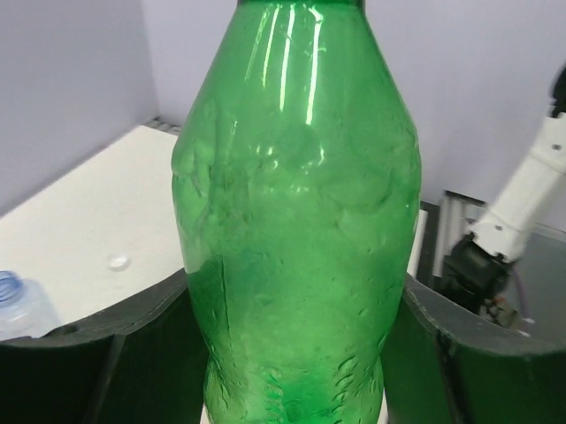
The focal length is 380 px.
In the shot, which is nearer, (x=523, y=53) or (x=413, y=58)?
(x=523, y=53)

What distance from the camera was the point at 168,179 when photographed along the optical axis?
804mm

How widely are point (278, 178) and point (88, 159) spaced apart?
87.1cm

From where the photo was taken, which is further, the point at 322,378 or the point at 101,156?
the point at 101,156

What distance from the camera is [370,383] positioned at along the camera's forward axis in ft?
0.336

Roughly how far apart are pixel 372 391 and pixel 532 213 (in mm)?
453

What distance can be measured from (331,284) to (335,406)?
0.041 metres

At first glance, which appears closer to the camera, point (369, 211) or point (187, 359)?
point (369, 211)

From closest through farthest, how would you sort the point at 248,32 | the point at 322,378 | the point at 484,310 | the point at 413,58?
the point at 248,32 < the point at 322,378 < the point at 484,310 < the point at 413,58

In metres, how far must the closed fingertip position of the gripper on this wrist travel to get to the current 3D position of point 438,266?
0.603

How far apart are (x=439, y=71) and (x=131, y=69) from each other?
2.158 feet

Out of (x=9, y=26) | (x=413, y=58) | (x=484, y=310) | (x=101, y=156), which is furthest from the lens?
(x=101, y=156)

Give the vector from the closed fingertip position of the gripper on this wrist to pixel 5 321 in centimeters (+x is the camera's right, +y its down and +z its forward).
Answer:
(-27.5, 8.8, 23.8)

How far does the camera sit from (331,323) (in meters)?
0.084

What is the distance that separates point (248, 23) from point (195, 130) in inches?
0.88

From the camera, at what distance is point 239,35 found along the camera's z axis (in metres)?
0.072

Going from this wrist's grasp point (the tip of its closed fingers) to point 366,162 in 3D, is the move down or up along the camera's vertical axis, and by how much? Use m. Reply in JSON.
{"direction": "up", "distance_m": 0.028}

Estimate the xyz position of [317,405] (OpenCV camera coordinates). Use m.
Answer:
(0.009, 0.050, 0.097)

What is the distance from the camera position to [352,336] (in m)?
0.088

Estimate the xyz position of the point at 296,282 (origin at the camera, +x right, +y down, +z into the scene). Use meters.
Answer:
(0.003, 0.014, 0.079)

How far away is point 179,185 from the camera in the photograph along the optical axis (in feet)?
0.275

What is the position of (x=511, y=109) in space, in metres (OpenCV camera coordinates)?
(0.425, -0.191, 0.678)

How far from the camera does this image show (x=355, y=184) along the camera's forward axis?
73 millimetres

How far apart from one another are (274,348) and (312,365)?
0.42 inches

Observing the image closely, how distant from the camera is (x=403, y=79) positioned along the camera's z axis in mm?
726

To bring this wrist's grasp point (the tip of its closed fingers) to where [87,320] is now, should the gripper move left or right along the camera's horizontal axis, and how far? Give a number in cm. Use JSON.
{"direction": "left", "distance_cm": 4.9}

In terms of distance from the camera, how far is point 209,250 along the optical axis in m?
0.082
